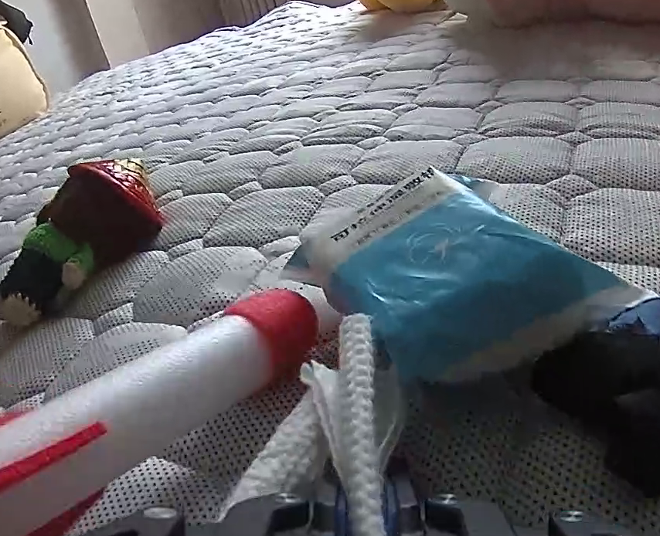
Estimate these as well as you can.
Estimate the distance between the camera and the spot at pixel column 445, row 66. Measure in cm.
55.3 cm.
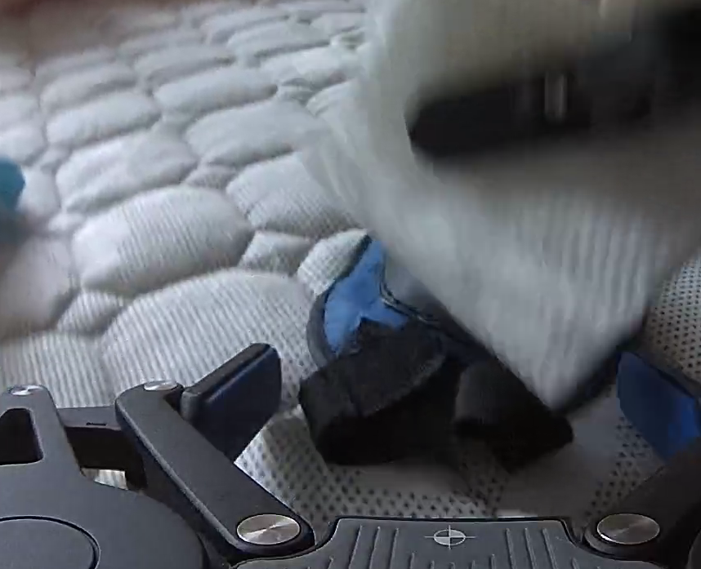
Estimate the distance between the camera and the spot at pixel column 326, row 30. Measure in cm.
43.1 cm.
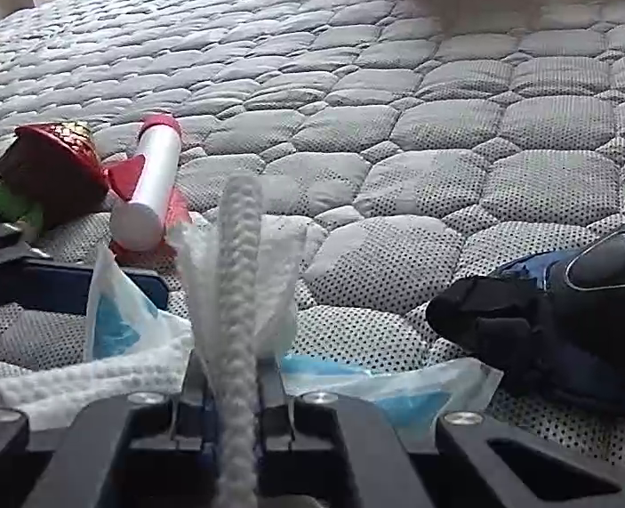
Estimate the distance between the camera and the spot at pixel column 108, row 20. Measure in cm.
107.0 cm.
